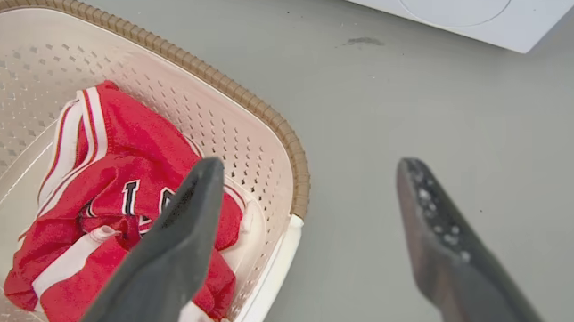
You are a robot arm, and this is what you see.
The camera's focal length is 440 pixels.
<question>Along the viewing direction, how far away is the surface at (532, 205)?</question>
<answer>44.6 centimetres</answer>
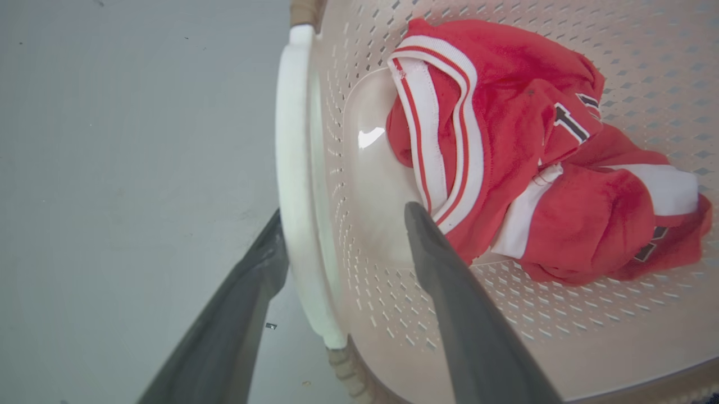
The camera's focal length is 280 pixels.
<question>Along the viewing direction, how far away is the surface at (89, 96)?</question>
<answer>25.2 centimetres</answer>
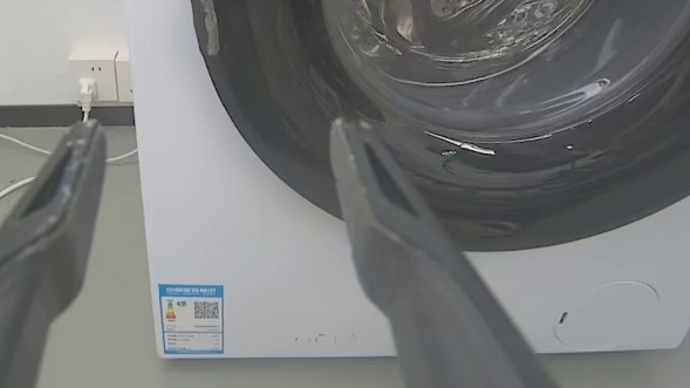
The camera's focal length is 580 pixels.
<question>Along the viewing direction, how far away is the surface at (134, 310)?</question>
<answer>77.6 centimetres</answer>
